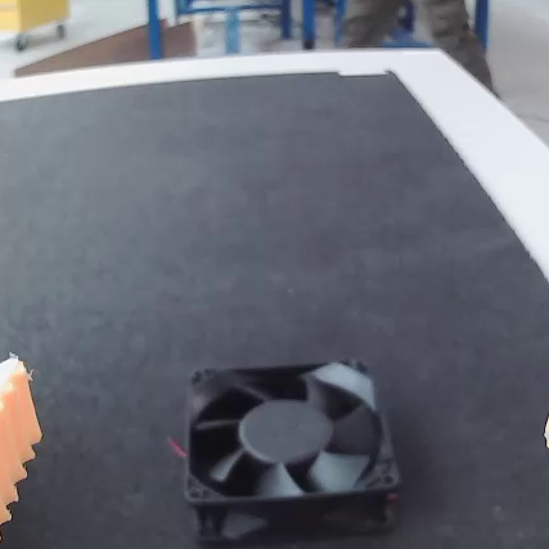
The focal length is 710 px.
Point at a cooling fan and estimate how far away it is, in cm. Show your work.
Pixel: (291, 458)
Opposite edges: (188, 457), (390, 445)
Span in pixels = √((390 − 188)² + (457 − 445)²) = 202 px
Real span ≈ 9.1 cm
Depth = focal length × real span ÷ span in pixels = 710 × 9.1 ÷ 202 = 32.0 cm
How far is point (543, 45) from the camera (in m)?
4.550
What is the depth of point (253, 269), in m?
0.509
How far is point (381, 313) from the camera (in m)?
0.458
